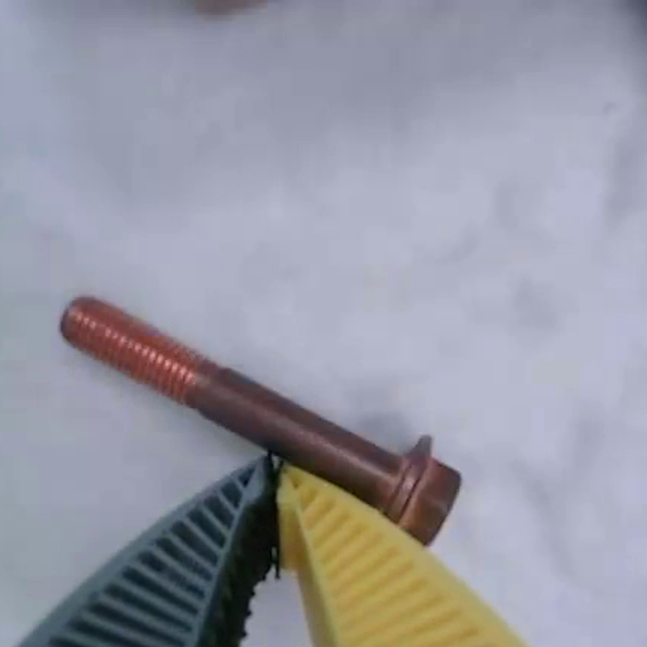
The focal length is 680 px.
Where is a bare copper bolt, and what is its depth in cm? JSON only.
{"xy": [263, 422], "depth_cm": 13.1}
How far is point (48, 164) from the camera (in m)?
0.14
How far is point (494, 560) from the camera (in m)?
0.15
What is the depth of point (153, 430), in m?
0.15
